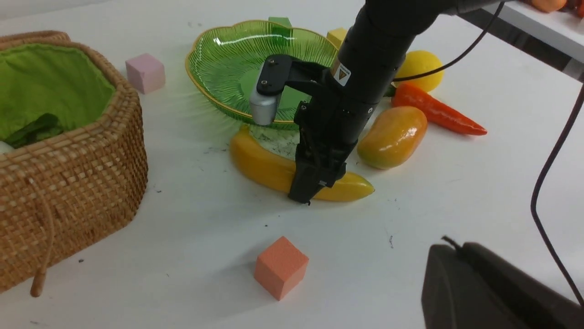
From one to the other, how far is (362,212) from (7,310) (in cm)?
35.9

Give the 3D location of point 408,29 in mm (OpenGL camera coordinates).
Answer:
(89, 111, -327)

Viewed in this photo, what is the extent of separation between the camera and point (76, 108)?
0.435 meters

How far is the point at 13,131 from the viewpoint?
42.0 cm

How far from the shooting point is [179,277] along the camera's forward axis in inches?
15.22

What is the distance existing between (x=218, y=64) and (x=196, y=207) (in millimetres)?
256

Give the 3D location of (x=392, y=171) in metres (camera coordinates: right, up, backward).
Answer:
(0.131, -0.002, -0.556)

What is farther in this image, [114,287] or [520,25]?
[520,25]

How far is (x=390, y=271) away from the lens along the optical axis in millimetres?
443

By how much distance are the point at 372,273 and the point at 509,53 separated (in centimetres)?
66.5

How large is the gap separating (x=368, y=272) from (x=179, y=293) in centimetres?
19.2

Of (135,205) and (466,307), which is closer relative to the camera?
(466,307)

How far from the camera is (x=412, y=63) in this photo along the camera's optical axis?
62.7cm

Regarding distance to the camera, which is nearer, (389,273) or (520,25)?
(389,273)

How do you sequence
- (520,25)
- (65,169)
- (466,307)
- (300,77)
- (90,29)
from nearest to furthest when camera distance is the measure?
(466,307) → (65,169) → (300,77) → (90,29) → (520,25)

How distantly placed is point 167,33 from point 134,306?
1.598 feet

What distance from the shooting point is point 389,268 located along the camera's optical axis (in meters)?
0.446

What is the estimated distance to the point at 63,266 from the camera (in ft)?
1.214

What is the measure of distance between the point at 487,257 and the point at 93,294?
0.349 meters

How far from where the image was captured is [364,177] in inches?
21.02

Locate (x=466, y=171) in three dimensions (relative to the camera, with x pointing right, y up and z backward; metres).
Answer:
(0.237, -0.002, -0.575)

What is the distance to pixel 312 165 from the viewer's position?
41.4cm

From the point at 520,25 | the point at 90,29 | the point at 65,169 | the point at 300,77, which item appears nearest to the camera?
the point at 65,169
